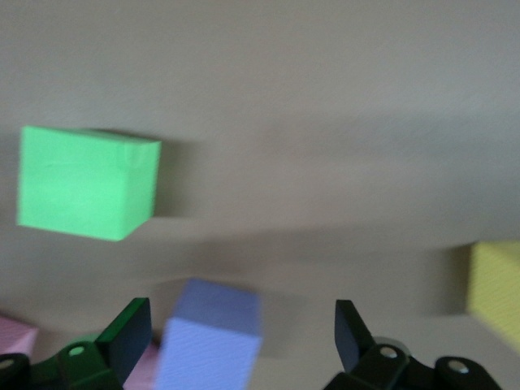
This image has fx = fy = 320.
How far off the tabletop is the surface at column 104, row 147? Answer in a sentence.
It's 0.059 metres up.

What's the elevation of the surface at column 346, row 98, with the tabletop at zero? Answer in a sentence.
Its height is 0.000 metres.

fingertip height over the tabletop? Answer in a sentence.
I'd estimate 0.093 metres.

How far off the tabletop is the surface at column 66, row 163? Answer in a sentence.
It's 0.059 metres up.

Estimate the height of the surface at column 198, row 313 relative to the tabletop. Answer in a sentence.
Its height is 0.047 metres.

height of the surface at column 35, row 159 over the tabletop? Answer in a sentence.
Its height is 0.059 metres.

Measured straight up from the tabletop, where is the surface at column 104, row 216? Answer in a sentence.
Its height is 0.059 metres.

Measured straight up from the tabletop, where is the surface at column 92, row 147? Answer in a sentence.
Its height is 0.059 metres.

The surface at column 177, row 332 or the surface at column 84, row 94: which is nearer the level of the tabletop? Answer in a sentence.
The surface at column 84, row 94 is lower.

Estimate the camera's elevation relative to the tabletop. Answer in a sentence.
It's 0.242 metres up.

